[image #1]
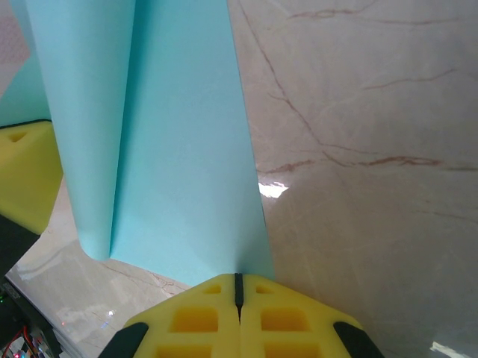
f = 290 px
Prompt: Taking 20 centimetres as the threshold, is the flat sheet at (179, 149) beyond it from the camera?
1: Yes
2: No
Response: 2

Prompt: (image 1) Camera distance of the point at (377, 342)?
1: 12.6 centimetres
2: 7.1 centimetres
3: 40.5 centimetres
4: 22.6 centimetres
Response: 2

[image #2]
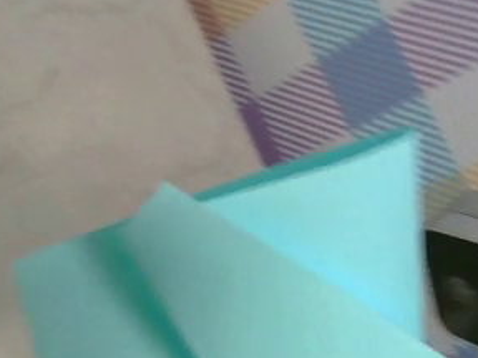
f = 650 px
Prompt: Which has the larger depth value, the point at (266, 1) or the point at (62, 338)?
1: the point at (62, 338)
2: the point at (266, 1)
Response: 2

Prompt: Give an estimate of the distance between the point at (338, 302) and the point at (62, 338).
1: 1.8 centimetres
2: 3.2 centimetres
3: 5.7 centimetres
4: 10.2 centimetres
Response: 3

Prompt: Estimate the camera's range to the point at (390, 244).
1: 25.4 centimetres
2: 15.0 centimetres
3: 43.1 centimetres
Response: 2

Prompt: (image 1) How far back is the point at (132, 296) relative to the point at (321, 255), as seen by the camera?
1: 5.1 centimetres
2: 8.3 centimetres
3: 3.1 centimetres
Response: 2

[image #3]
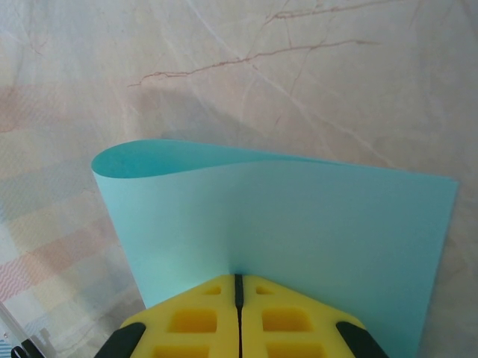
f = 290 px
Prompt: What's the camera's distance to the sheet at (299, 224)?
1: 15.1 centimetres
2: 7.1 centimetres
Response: 2

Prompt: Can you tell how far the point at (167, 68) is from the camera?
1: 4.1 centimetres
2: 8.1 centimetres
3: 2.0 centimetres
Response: 2

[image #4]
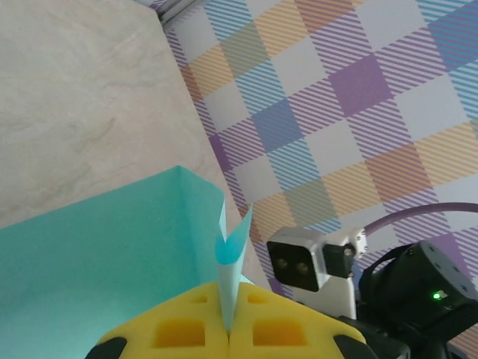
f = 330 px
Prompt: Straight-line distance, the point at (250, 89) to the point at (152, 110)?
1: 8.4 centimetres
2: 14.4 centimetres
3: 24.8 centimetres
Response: 3

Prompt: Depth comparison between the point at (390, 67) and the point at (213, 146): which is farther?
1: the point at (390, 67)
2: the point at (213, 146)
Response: 2

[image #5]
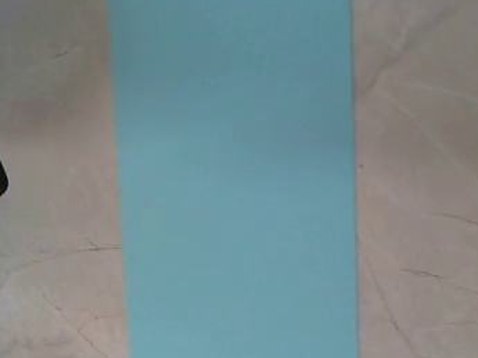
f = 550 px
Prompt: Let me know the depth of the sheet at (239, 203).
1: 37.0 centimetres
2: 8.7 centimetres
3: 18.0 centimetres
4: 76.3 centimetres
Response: 3

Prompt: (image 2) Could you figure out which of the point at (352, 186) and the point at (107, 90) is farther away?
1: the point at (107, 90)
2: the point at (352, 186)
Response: 1

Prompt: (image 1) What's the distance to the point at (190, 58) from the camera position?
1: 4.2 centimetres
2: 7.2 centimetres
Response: 2

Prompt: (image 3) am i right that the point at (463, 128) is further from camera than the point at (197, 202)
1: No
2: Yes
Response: 1

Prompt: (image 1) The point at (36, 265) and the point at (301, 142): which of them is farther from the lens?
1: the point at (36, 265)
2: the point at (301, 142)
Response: 1

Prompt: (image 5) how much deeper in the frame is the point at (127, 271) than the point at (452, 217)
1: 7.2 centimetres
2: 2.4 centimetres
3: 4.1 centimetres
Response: 1

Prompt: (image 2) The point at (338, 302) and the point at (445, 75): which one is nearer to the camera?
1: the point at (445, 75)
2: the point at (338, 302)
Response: 2

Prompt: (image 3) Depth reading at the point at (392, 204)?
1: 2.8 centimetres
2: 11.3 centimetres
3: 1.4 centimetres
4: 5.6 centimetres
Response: 4

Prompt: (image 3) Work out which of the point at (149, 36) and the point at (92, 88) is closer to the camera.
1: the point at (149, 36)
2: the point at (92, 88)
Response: 1

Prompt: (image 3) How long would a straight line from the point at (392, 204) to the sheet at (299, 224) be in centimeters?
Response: 2.2 centimetres

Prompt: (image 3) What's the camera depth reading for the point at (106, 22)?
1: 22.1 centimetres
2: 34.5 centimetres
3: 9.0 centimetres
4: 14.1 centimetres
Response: 3

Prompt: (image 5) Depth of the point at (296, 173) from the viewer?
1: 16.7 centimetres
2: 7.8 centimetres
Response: 1

